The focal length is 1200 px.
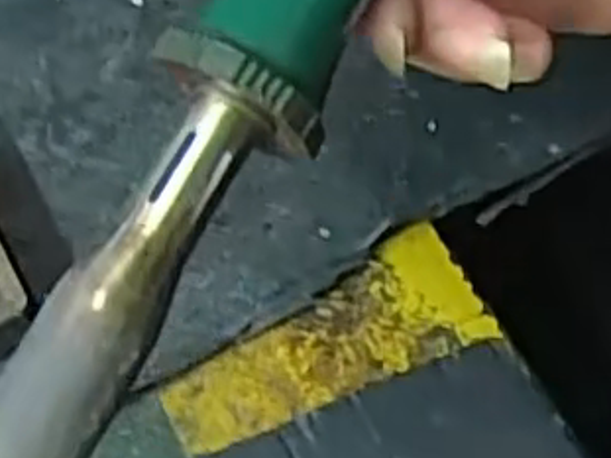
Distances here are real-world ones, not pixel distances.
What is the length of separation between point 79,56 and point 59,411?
0.200 meters

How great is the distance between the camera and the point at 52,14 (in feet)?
1.264

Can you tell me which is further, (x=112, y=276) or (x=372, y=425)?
(x=372, y=425)

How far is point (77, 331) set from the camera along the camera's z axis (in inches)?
7.77

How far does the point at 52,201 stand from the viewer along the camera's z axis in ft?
1.143

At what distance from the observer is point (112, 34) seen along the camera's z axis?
38.0 cm

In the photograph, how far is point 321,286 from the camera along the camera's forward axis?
0.328m

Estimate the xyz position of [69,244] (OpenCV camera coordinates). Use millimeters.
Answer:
(-66, 4, 337)

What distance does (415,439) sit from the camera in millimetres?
303

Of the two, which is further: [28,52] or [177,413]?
[28,52]

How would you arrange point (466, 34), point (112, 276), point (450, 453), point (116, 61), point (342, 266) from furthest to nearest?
point (116, 61), point (342, 266), point (450, 453), point (466, 34), point (112, 276)

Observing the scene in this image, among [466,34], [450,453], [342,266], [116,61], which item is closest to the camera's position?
[466,34]

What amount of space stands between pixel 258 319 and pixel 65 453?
0.426 feet

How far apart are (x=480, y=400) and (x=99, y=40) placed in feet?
0.545

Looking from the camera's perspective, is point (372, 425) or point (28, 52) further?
point (28, 52)

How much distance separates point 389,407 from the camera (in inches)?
12.18

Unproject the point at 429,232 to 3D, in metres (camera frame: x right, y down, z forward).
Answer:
(0.035, 0.001, 0.339)

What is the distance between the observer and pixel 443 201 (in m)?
0.342

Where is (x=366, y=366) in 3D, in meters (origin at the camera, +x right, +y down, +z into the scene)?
(0.016, 0.036, 0.319)

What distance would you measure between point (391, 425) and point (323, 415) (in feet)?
0.058

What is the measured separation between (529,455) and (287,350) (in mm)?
69

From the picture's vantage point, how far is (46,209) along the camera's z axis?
346mm

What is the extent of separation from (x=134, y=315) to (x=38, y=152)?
169mm
